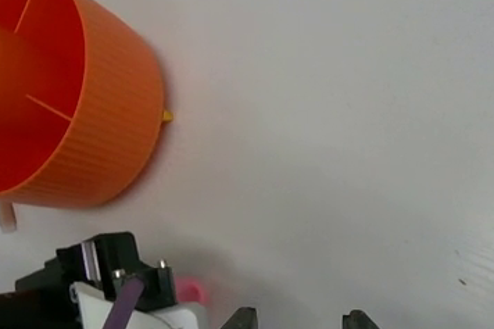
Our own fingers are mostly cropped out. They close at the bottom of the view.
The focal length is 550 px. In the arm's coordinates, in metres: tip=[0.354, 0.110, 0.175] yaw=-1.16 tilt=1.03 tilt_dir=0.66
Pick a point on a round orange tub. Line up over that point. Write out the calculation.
Round orange tub: at (40, 89)
Where the gripper would land: (422, 313)
Error right in the image ~ -0.209 m
Error up in the image ~ 0.137 m
Image right, in the arm's axes = (cos(yaw), sin(yaw)) = (cos(-1.16), sin(-1.16)) = (0.399, -0.917)
Image up, in the arm's axes = (-sin(yaw), cos(yaw)) = (0.917, 0.399)
Move = error right * image right + error up * image up = -0.209 * (0.399, -0.917) + 0.137 * (0.917, 0.399) = (0.042, 0.246) m
Target = tip + move = (0.354, 0.110) + (0.042, 0.246) = (0.396, 0.356) m
Length of the move = sqrt(0.042**2 + 0.246**2) = 0.250 m
Lined up before moving (within 0.02 m)? 0.250 >= 0.02, so no
